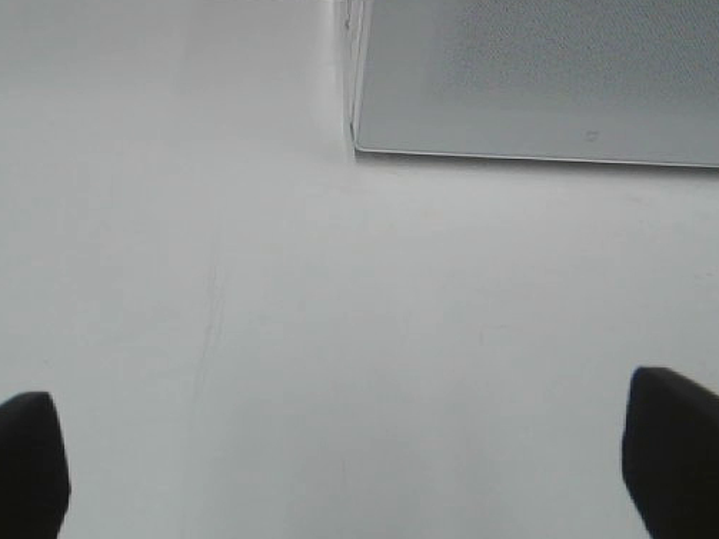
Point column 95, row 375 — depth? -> 39.9 centimetres.
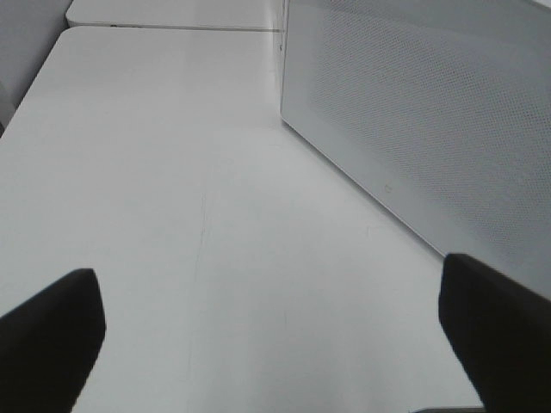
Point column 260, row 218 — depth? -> 46.6 centimetres.
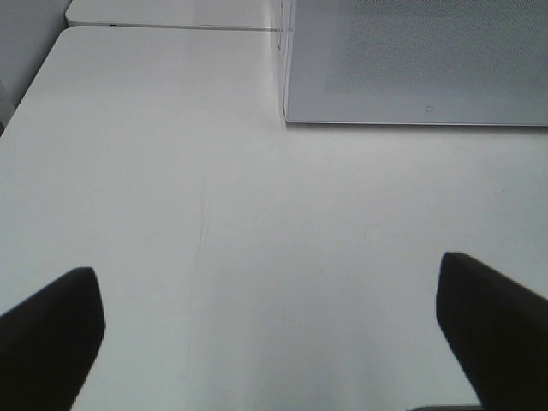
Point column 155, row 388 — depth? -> 34.8 centimetres.
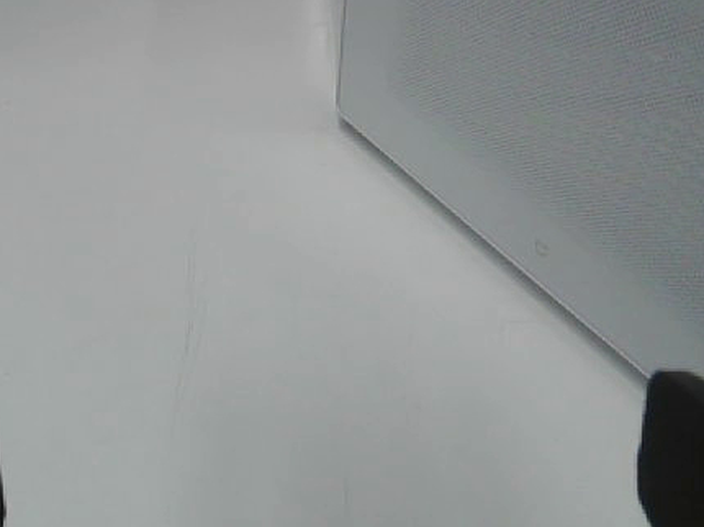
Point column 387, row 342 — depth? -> 45.2 centimetres.
